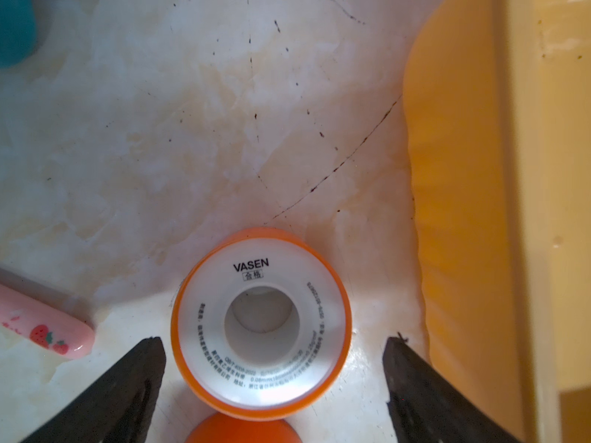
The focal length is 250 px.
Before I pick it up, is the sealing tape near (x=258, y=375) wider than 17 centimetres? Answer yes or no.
no
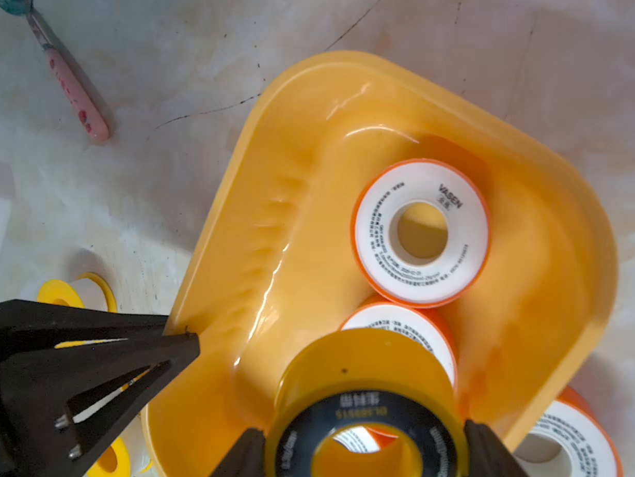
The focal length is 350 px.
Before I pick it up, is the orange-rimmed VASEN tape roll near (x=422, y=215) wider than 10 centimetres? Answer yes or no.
no
